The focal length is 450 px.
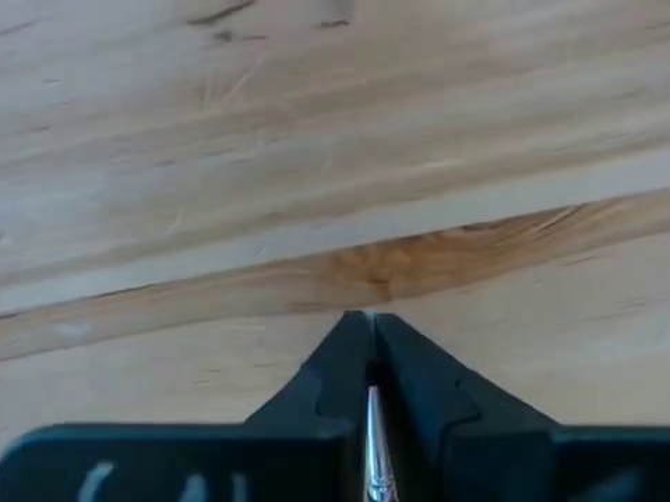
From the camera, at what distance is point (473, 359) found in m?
0.108

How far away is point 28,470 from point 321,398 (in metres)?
0.036

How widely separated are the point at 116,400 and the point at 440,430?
85 mm

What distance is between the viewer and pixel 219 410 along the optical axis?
112mm

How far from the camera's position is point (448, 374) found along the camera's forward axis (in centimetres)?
7.2

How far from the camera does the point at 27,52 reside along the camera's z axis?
8.3cm

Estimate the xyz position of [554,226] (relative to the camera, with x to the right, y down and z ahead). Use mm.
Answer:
(48, -5, 98)

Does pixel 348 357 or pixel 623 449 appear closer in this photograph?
pixel 623 449

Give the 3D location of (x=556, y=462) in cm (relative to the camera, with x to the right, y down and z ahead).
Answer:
(1.8, 1.7, 3.6)

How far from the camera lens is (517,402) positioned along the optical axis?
2.53 inches

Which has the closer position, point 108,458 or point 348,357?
point 108,458

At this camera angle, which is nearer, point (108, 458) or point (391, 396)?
point (108, 458)

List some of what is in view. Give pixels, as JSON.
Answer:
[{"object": "thin shiny brush handle", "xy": [376, 445]}]

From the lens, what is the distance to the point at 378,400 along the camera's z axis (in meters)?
0.092

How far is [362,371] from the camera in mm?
73

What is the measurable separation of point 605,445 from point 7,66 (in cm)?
10.7

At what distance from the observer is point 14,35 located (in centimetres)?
8.2

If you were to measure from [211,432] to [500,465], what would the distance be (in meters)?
0.029
